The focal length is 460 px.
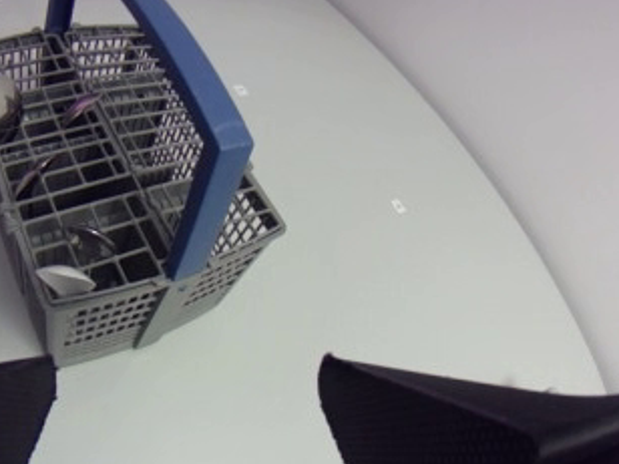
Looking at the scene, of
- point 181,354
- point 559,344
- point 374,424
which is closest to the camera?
point 374,424

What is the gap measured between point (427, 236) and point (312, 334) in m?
0.227

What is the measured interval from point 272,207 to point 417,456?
21.8 centimetres

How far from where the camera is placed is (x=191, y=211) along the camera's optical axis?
188mm

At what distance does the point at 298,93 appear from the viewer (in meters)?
0.588

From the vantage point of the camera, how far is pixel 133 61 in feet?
1.008

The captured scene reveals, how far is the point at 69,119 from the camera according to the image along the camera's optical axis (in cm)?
22.8

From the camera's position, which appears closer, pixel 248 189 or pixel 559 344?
pixel 248 189

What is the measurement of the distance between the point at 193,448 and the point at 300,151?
13.50 inches

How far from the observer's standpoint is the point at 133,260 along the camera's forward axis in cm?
22.0

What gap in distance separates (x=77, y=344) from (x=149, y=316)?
0.049m

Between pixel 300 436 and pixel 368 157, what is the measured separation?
360 mm

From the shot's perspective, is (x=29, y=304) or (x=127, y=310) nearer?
(x=127, y=310)

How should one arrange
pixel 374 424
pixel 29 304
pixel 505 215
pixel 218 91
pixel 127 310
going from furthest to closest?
pixel 505 215 > pixel 29 304 > pixel 127 310 > pixel 218 91 > pixel 374 424

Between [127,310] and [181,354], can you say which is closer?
[127,310]

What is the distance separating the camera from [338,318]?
0.415 metres

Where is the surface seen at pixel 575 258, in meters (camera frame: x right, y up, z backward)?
(0.439, -0.036, -0.651)

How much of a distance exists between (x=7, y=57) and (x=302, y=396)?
34.8 centimetres

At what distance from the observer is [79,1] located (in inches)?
19.97

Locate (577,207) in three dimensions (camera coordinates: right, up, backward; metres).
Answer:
(0.431, 0.041, -0.634)

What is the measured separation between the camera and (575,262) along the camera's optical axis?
2.139 ft

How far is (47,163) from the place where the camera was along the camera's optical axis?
0.219 metres

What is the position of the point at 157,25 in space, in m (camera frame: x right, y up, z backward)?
(-0.060, 0.090, -0.173)
